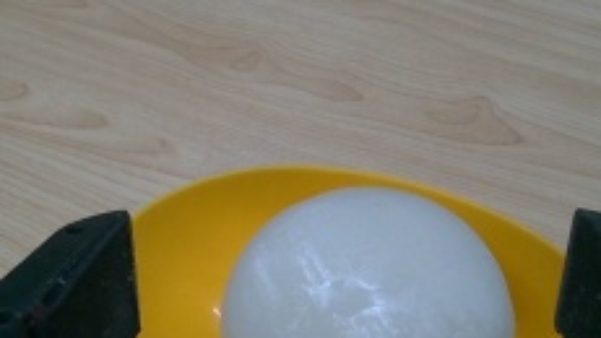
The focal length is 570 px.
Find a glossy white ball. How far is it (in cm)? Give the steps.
Position in the image: (368, 308)
Opposite edges: (225, 332), (511, 332)
Size in the image = 511 - 225 = 286 px
Actual size: about 6.1 cm
Distance from the camera = focal length * actual size / size in the image = 570 * 6.1 / 286 = 12.2 cm
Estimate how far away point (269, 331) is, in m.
0.120
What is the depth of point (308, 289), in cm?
12.3
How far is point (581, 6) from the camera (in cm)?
26.2
